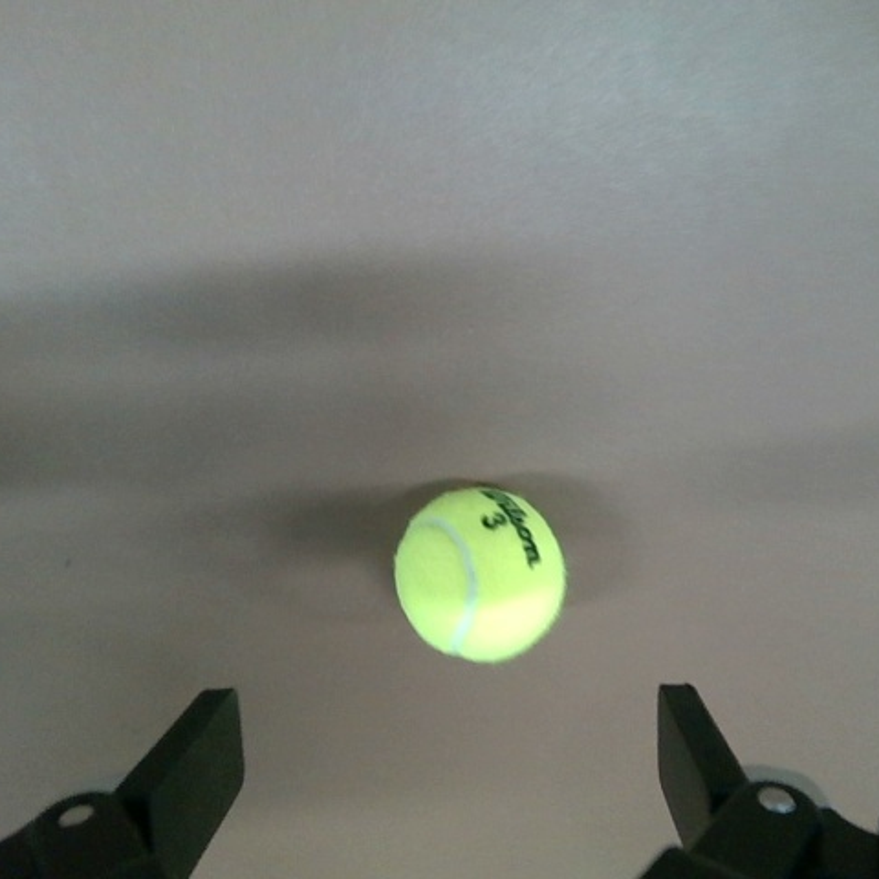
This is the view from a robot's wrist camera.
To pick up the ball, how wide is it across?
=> Something like 6.4 cm.
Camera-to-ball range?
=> Approximately 25.4 cm.
